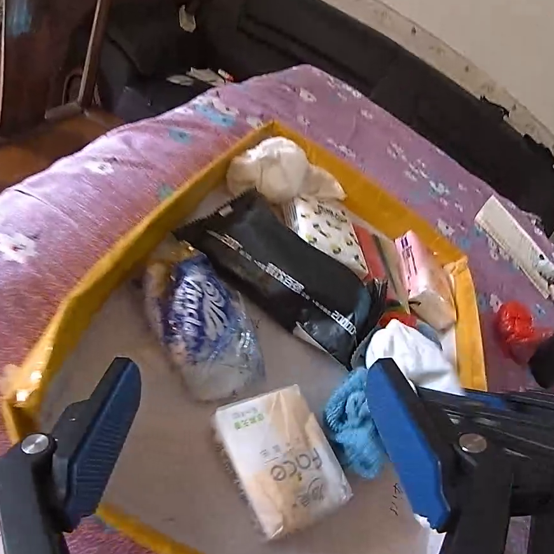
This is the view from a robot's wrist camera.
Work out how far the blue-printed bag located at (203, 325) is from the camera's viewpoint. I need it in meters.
0.18 meters.

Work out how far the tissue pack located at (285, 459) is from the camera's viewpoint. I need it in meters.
0.15 meters.

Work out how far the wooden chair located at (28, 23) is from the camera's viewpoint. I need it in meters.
0.51 meters.

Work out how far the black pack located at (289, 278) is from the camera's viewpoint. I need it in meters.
0.22 meters.

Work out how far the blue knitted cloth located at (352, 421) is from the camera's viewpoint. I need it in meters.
0.17 meters.

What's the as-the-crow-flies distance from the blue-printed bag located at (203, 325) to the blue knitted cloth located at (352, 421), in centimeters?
8 centimeters.

